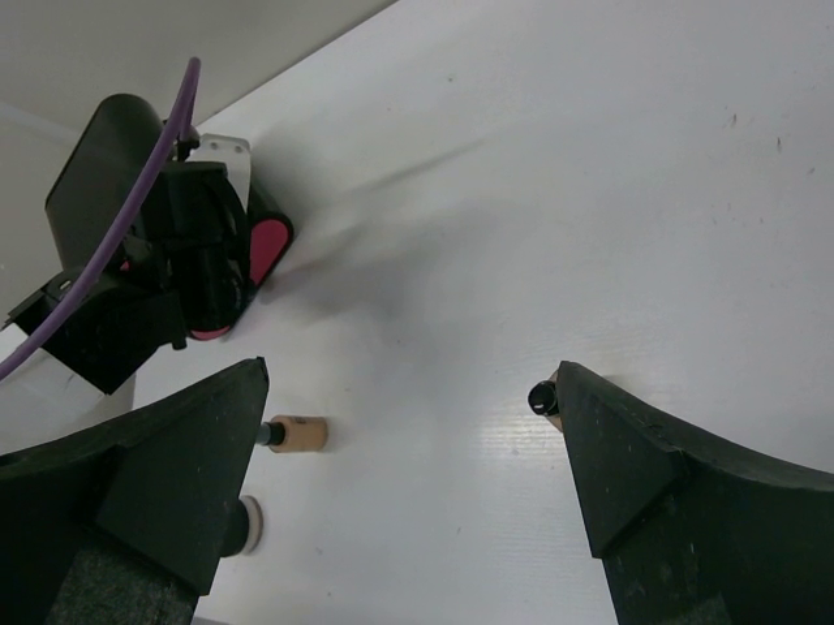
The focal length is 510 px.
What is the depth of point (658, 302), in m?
0.376
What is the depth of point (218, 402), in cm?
11.9
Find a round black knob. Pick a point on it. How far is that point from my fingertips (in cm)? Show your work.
Where the fingertips would meet: at (408, 374), depth ≈ 14.9 cm
Round black knob: at (542, 396), depth ≈ 31.5 cm
Forward = object depth - fingertip depth = 31.5 - 14.9 = 16.6 cm
Right of the fingertips ≈ 7.6 cm
Down from the fingertips ≈ 3.5 cm
Distance = √(forward² + right² + down²) = √(16.6² + 7.6² + 3.5²) = 18.6 cm
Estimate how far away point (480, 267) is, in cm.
46.8
